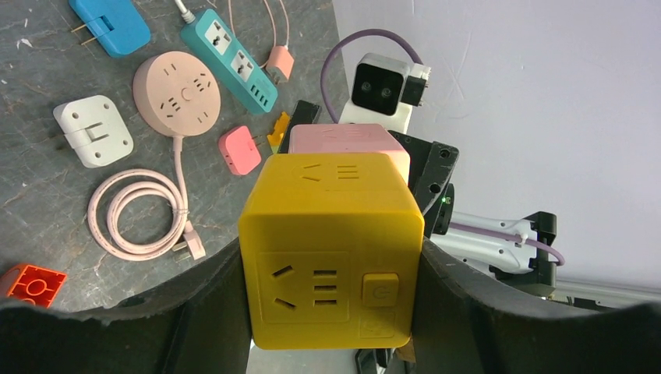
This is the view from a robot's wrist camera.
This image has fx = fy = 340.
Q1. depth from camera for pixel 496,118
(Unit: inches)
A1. 28 in

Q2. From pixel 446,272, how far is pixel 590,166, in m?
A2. 0.75 m

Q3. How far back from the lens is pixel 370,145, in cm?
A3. 17 cm

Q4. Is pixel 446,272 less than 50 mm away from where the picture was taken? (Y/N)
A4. N

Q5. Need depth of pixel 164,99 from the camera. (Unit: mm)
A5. 382 mm

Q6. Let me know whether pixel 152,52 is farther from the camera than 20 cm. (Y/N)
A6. Y

